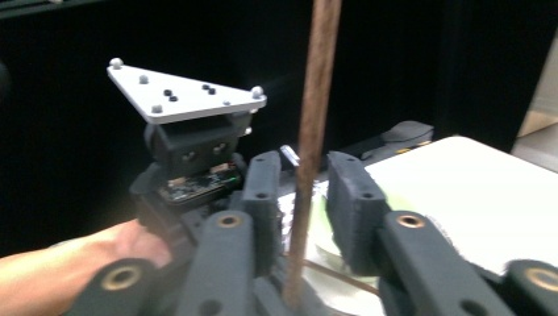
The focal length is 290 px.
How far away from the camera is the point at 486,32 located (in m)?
1.134

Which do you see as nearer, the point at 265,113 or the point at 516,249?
the point at 516,249

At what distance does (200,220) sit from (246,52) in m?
1.136

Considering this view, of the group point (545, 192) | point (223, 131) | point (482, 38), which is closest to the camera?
point (223, 131)

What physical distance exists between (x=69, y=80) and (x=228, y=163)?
1101 mm

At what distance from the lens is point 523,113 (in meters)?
1.107

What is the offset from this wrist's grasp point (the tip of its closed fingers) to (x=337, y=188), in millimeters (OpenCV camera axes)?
(10, 3, -23)

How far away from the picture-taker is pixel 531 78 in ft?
3.419

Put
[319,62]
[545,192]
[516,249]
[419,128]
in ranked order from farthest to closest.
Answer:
[419,128] > [545,192] > [516,249] > [319,62]

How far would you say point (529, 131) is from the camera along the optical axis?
1.595 metres

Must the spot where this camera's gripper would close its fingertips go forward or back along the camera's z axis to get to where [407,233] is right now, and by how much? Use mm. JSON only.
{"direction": "back", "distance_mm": 49}

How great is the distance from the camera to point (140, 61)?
3.439 feet

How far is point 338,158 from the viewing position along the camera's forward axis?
0.329 feet

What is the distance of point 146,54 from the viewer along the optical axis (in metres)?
1.047

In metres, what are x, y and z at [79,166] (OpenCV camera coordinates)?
(-0.789, 0.038, 1.127)

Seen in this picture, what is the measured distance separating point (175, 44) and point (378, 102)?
3.603 feet

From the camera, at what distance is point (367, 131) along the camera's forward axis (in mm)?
1669

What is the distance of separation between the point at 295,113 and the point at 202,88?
1.278m

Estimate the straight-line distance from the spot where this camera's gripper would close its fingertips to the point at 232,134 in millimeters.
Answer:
59

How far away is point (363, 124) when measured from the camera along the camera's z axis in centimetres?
163.4

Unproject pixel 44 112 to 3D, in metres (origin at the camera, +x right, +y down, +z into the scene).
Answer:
(-0.830, -0.157, 1.004)

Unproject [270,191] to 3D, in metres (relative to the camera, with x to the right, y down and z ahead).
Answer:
(-0.002, 0.009, 0.077)

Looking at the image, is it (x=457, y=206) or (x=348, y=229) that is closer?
(x=348, y=229)

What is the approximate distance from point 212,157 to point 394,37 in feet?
5.196

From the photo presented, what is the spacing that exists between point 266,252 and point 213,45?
1.174 metres

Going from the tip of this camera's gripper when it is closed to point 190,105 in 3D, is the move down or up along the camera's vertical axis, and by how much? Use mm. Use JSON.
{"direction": "up", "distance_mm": 31}

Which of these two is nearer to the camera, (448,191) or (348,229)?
(348,229)
